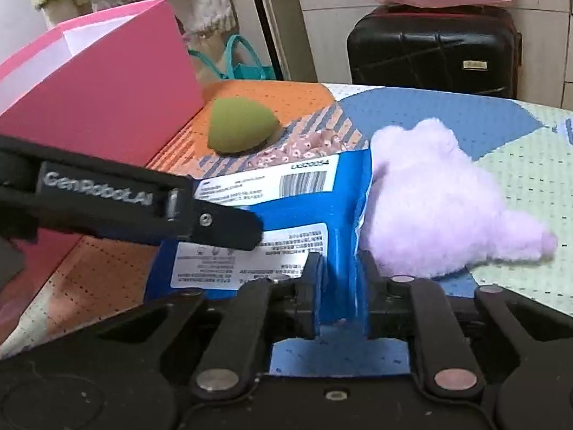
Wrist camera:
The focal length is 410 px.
Does the green egg-shaped sponge surpass 9 cm in width? Return a boolean. False
For the green egg-shaped sponge and the patchwork cover, whose distance to the camera is larger? Reply in plain English. The green egg-shaped sponge sits farther back.
